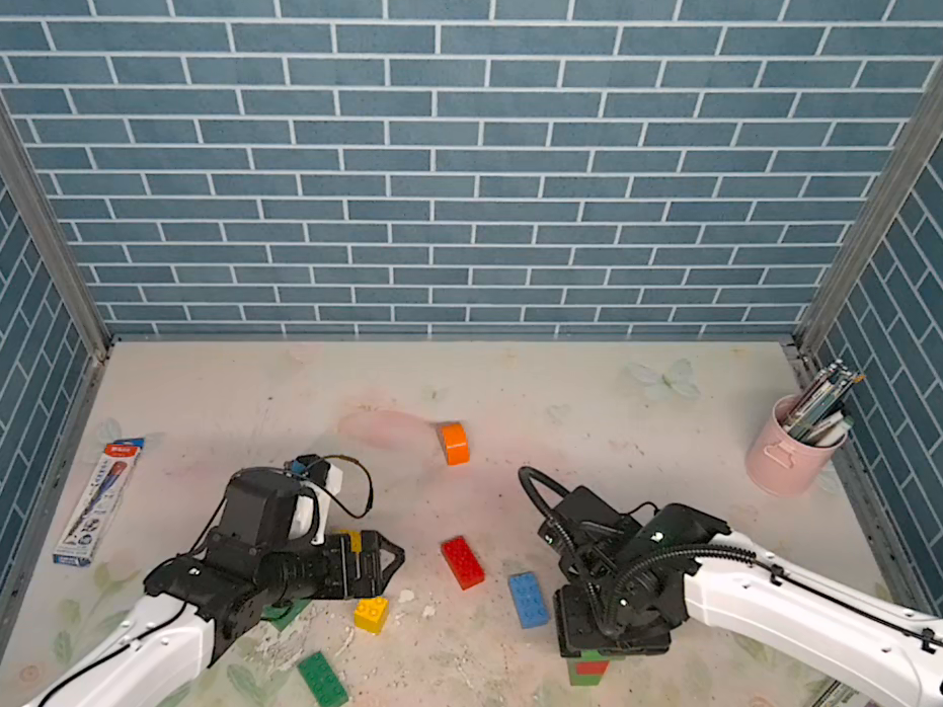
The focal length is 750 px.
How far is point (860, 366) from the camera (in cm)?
114.3
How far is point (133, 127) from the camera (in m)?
0.982
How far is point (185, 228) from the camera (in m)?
1.100
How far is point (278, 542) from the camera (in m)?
0.680
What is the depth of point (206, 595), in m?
0.598
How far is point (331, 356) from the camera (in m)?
1.232
